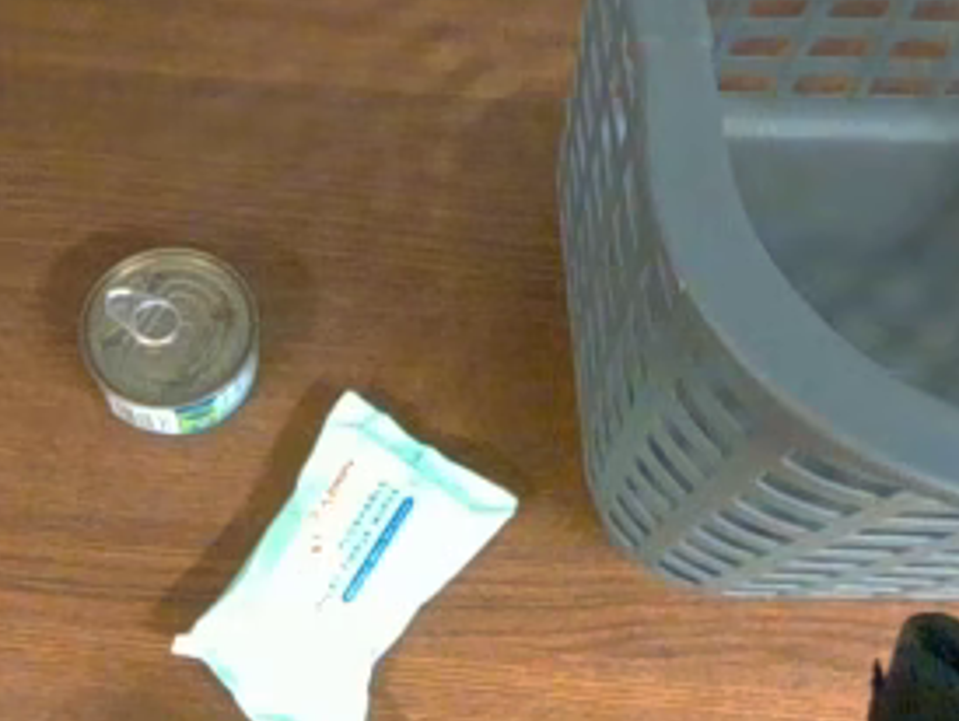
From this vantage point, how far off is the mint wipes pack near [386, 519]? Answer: Maybe 450 mm.
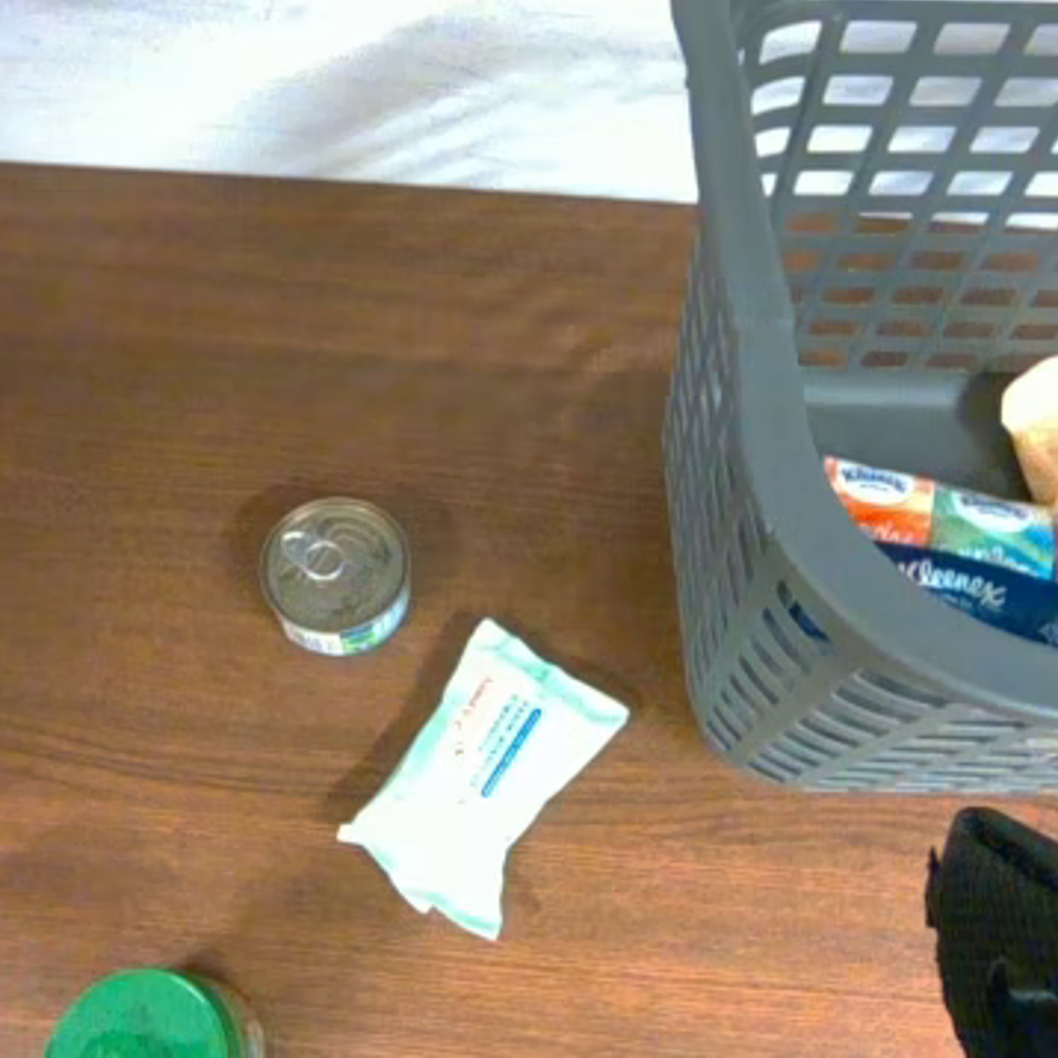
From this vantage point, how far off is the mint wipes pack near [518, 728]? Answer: Maybe 449 mm.
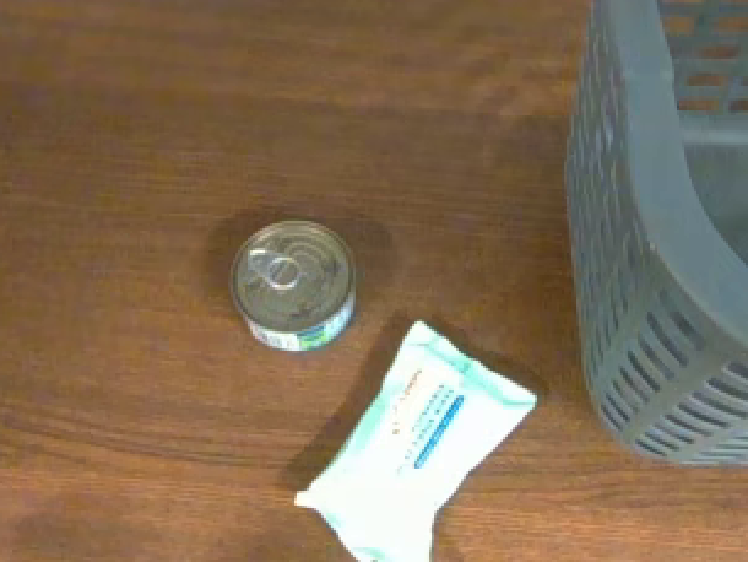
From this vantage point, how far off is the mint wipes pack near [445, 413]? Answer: Maybe 449 mm.
